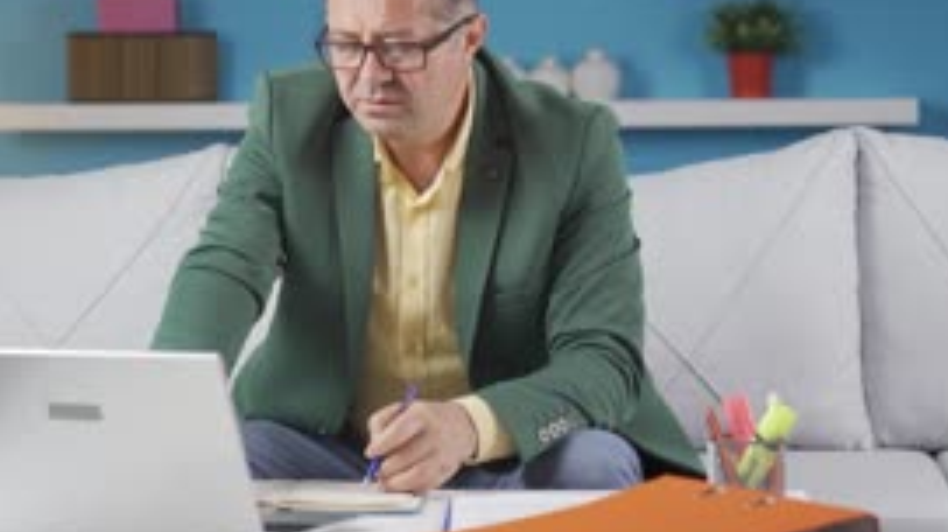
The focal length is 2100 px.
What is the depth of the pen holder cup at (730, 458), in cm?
169.7
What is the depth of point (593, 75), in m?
4.71
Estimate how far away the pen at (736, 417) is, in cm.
172.7
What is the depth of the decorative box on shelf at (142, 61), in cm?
474.2
